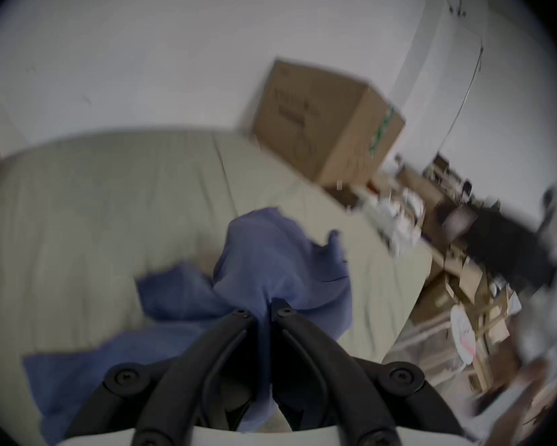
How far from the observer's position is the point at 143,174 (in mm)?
442

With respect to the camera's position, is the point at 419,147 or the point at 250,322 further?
the point at 419,147

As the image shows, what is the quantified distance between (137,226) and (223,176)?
32.0cm

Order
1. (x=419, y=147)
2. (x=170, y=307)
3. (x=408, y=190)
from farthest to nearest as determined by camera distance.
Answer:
(x=419, y=147) → (x=408, y=190) → (x=170, y=307)

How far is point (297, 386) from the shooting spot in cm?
6.3

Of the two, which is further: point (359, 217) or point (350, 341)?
point (359, 217)

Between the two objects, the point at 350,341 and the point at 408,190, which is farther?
the point at 408,190

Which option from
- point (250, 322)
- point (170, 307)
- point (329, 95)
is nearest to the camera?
point (250, 322)

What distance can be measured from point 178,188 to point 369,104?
733mm

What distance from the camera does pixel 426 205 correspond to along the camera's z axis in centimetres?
126.3

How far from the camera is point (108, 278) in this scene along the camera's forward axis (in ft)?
0.74

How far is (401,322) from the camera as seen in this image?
40.6 centimetres

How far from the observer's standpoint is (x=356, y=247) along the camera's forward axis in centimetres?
56.9

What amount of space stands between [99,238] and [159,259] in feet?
0.46

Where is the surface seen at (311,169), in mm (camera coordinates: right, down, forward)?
(144, -227, 788)

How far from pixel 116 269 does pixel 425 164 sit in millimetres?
2959

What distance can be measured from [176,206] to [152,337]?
0.31 m

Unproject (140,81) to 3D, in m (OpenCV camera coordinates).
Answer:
(-0.595, -0.636, 0.537)

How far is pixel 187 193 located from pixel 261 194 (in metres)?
0.22

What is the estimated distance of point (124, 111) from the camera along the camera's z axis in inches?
22.90

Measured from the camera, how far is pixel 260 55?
76.1 centimetres

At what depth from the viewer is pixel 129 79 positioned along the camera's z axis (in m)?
0.49

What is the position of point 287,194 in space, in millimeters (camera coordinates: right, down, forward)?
(30, -95, 639)
